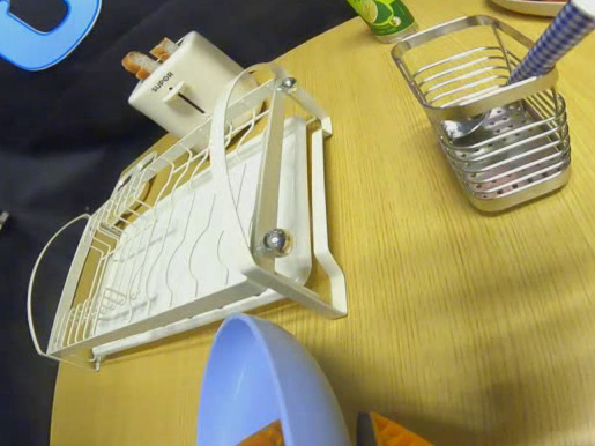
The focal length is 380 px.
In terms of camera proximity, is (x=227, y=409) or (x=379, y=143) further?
(x=379, y=143)

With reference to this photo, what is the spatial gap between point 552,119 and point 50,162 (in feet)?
3.684

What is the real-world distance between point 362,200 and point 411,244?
2.83 inches

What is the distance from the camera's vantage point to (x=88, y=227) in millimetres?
532

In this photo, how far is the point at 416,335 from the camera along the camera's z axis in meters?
0.202

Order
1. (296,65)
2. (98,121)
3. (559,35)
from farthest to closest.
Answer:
1. (98,121)
2. (296,65)
3. (559,35)

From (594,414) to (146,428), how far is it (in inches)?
14.67

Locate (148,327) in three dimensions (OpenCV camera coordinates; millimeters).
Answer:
(-124, 94, 282)

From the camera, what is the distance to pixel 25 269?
0.823 m

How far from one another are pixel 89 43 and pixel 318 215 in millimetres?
730

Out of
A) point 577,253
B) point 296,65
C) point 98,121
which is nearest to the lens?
point 577,253

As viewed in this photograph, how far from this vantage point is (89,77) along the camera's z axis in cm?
70.5

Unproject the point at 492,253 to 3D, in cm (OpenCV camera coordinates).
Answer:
(11.3, 1.8, 19.9)

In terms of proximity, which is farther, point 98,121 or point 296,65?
point 98,121

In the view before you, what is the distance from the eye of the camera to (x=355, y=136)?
35.7 cm

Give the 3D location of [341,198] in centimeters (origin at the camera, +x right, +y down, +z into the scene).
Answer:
(3.7, -2.5, 32.1)

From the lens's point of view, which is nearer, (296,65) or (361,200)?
(361,200)

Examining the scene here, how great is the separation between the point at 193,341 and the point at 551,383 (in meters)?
0.295

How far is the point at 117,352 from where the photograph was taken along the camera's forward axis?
1.360 feet

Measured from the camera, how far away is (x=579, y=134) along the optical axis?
0.205 metres

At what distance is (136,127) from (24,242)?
18.71 inches

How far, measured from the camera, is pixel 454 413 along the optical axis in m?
0.158

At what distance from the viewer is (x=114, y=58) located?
67.3 centimetres
